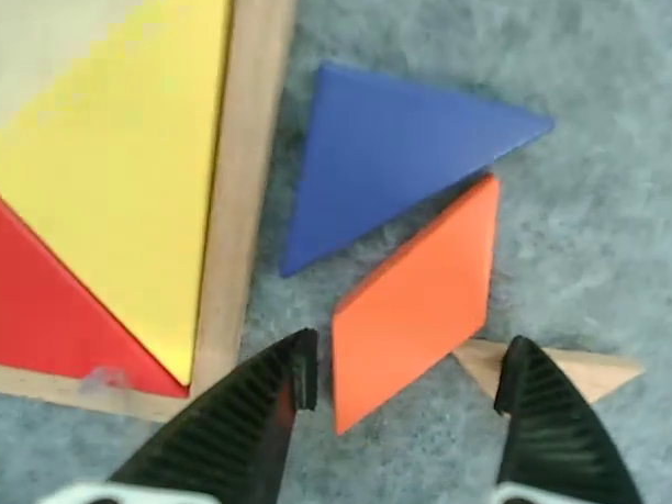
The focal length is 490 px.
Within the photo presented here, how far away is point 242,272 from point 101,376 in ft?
0.141

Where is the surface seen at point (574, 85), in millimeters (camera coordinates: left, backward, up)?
(-48, -100, 34)

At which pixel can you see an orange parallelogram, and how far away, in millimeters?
(418, 301), 110 millimeters

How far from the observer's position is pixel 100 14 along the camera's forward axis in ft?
0.316

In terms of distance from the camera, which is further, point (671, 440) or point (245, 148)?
point (671, 440)

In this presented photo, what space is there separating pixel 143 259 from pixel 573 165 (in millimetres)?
96

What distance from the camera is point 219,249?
10.9 cm

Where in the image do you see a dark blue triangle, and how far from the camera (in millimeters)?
(391, 157), 100 millimeters

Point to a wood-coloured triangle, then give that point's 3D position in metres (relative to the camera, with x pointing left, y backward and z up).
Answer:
(591, 373), at (-0.062, -0.119, -0.029)

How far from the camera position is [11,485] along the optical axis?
0.153m

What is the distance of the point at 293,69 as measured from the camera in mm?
101

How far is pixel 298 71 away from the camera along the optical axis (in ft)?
0.332

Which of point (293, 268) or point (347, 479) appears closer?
point (293, 268)

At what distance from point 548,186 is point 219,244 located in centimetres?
7.3

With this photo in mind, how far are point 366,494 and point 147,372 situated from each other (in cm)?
7.4

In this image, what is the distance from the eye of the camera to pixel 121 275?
0.365 feet

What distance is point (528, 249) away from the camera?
0.114m

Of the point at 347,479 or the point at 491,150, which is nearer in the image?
the point at 491,150

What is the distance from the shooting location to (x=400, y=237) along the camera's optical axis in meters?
0.114

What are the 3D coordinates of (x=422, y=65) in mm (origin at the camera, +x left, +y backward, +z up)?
(-17, -100, 38)
